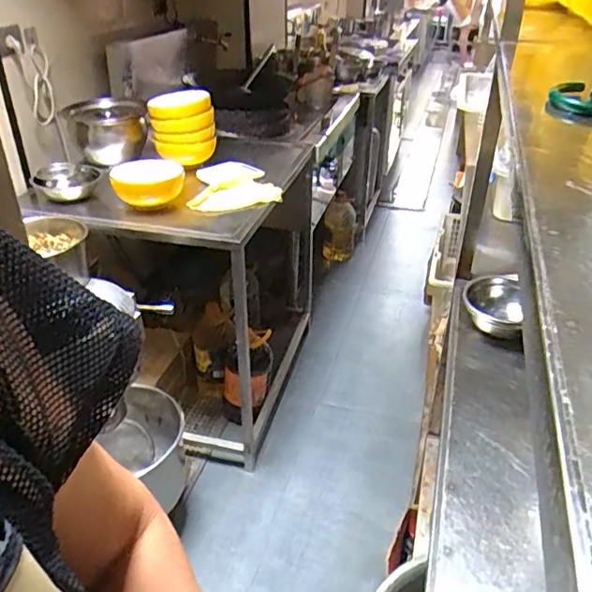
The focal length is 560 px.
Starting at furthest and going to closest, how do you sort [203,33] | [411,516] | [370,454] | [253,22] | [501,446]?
[253,22] → [203,33] → [370,454] → [411,516] → [501,446]

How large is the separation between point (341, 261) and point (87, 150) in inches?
57.57

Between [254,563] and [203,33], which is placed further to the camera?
[203,33]

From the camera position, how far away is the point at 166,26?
7.591 feet

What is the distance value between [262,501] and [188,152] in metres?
1.052

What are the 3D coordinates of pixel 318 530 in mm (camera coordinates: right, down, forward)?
(65, 667, 1599)

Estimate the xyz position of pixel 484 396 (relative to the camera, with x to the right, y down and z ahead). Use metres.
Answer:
(0.260, 0.139, 0.775)

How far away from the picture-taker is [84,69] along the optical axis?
6.685ft

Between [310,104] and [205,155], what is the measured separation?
0.860 metres

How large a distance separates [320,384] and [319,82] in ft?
4.027

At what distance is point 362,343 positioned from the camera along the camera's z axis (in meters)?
2.393

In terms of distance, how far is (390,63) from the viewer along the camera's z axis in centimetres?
266.8

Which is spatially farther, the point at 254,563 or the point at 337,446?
the point at 337,446

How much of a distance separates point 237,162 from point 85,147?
0.448m

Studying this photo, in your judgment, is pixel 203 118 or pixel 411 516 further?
pixel 203 118

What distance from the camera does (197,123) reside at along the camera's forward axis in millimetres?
1623

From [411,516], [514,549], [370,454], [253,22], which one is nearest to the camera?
[514,549]

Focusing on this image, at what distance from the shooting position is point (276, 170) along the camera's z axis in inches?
68.95

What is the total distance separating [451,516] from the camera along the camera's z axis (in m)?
0.609

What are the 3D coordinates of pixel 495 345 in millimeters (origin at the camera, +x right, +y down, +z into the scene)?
(312, 77, 877)

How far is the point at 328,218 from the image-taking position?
2780mm

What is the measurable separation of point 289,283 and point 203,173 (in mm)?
945

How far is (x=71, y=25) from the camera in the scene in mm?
1991
